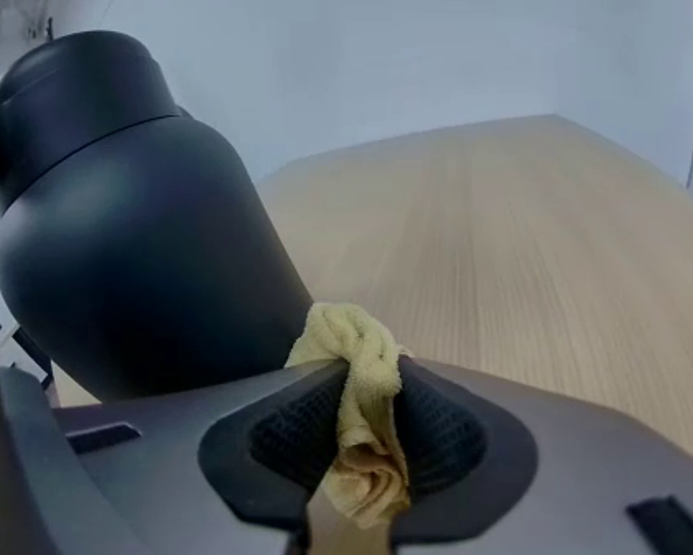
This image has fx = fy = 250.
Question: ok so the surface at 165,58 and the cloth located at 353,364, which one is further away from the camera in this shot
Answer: The surface at 165,58

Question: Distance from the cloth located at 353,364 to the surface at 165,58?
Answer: Around 178.4 cm

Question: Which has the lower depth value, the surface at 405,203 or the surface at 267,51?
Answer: The surface at 405,203

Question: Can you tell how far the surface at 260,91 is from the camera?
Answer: Around 90.8 cm

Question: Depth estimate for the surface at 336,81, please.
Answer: Around 78.2 cm

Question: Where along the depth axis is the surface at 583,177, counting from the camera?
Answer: Around 28.8 cm

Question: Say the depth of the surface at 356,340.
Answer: Around 11.5 cm

